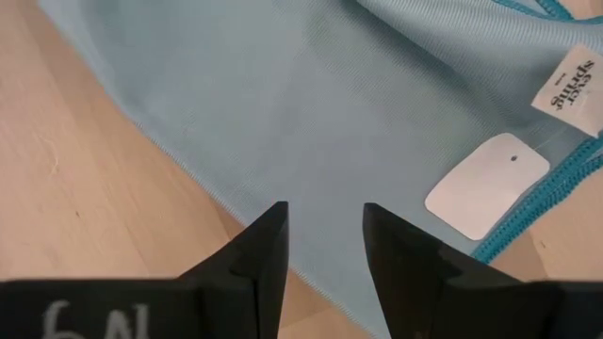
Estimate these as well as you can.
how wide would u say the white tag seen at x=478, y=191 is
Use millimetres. Around 32 millimetres, I'd say.
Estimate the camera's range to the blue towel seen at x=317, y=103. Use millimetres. Its depth is about 149 millimetres.
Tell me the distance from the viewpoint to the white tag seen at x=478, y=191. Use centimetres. Maybe 14.7 centimetres.
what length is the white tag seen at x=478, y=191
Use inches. 2.1 inches or so.
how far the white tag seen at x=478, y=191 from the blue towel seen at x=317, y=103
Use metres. About 0.090 metres apart.
